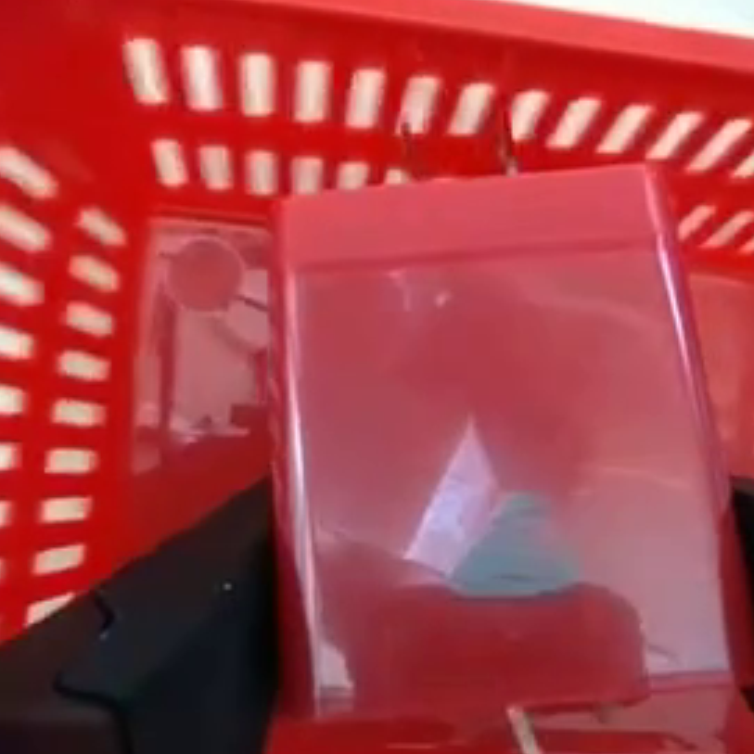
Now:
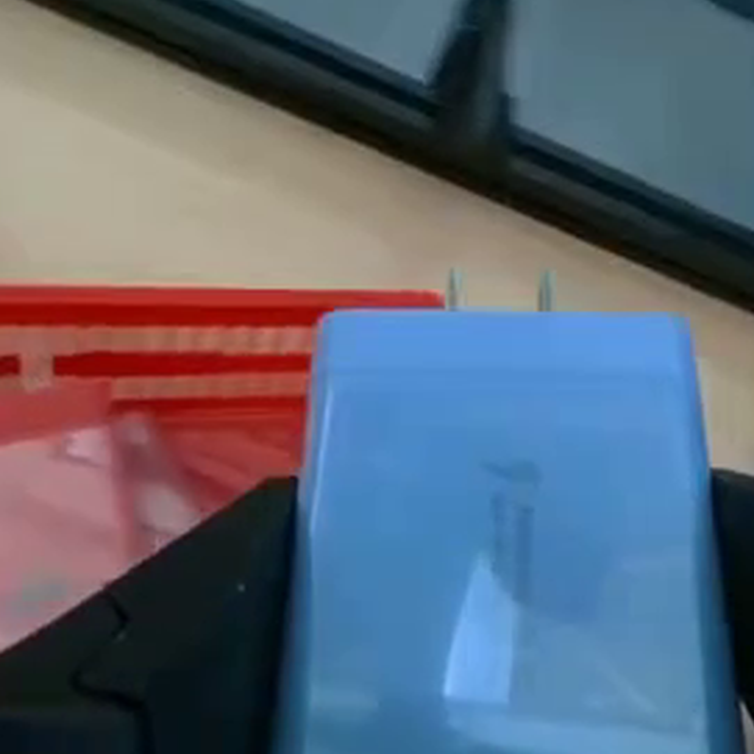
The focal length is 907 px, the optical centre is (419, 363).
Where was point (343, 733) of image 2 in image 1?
moved
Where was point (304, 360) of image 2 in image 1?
out of view
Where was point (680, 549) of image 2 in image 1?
moved
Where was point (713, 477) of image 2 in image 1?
on the gripper
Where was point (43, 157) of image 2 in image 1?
out of view
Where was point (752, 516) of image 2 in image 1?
on the gripper
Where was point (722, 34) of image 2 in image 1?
out of view
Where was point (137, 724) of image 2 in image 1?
on the gripper
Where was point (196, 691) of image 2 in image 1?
on the gripper
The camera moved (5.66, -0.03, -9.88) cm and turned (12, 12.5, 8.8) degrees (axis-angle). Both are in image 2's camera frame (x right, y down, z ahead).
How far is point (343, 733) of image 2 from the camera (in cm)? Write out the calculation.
In image 1: it moved, so can't triangulate
Depth by eye ≈ 8.5 cm
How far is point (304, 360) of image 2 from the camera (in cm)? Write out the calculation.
In image 1: out of view, so can't triangulate
Depth by eye ≈ 24.7 cm
